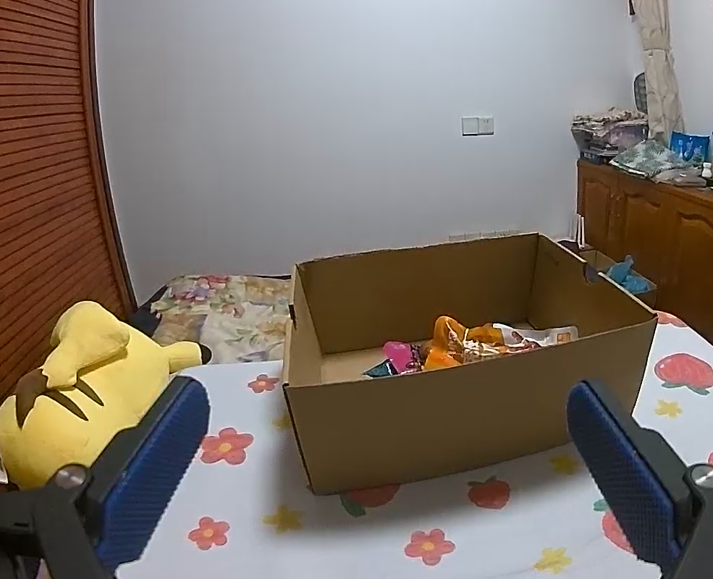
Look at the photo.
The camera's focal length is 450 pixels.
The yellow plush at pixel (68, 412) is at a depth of 53 centimetres.
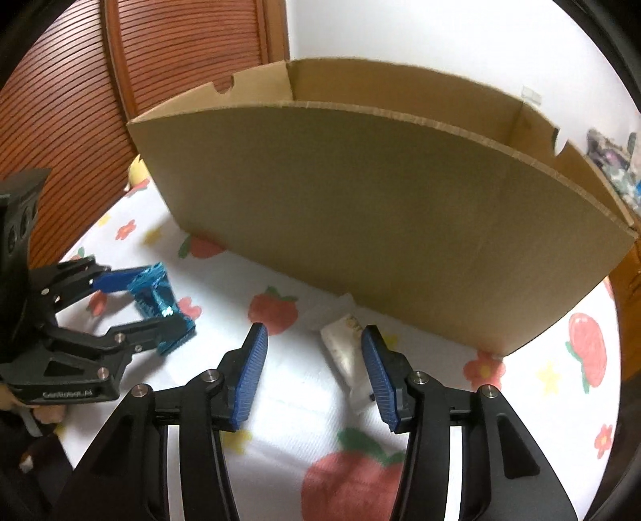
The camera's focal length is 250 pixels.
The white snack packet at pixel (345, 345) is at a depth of 13 centimetres.
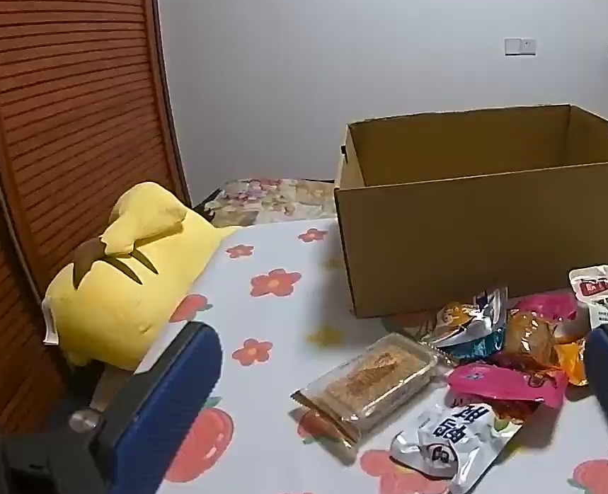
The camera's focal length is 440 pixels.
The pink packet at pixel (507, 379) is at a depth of 25 centimetres.
